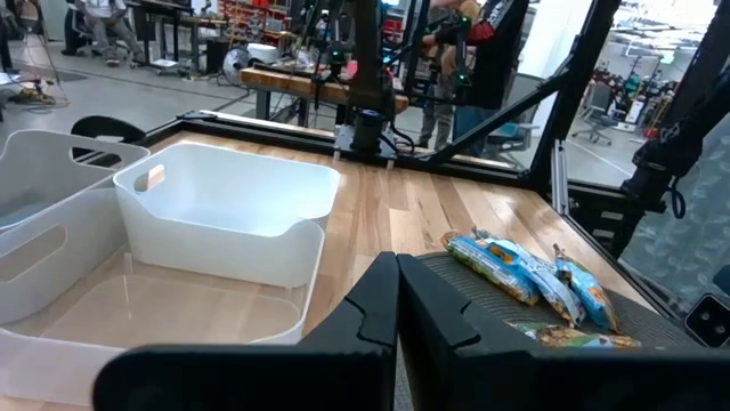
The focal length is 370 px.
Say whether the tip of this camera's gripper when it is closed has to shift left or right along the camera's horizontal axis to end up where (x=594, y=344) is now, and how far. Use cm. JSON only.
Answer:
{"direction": "right", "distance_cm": 19.4}

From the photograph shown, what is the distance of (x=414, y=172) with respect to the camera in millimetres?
708

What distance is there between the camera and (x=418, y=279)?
0.09 metres

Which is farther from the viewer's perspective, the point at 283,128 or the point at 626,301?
the point at 283,128

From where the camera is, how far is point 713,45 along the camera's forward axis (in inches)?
22.16

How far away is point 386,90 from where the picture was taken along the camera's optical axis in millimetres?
674

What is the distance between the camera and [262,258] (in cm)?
33.4

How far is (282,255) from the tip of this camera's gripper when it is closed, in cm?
23.8

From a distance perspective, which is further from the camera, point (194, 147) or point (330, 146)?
point (330, 146)

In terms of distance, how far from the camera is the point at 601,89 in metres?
3.04

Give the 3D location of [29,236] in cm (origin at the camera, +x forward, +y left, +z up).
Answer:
(24.9, 23.1, -1.9)

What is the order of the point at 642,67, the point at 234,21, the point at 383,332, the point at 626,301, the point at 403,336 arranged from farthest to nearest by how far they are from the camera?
the point at 234,21 → the point at 642,67 → the point at 626,301 → the point at 403,336 → the point at 383,332

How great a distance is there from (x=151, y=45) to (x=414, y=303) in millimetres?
4612

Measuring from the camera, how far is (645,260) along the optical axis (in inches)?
55.77

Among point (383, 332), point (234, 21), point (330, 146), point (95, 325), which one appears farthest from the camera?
point (234, 21)

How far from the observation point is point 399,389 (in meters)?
0.27

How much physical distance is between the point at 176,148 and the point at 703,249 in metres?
1.47

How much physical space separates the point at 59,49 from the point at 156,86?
4.320ft

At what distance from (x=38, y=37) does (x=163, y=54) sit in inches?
38.42

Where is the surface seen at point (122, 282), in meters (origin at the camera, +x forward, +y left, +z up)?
(0.326, 0.219, -0.065)

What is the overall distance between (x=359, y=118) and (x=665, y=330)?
544mm

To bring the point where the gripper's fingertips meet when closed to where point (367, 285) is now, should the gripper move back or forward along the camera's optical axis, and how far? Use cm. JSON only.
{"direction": "back", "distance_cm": 2.9}

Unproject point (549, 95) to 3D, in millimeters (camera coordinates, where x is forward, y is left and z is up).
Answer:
(618, -305, 192)

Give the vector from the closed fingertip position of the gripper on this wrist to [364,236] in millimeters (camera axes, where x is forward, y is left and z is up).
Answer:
(364, 15, -16)

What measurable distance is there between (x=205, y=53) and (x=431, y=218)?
13.297 ft

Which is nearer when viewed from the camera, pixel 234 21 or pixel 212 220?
pixel 212 220

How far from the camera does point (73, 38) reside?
3.58 metres
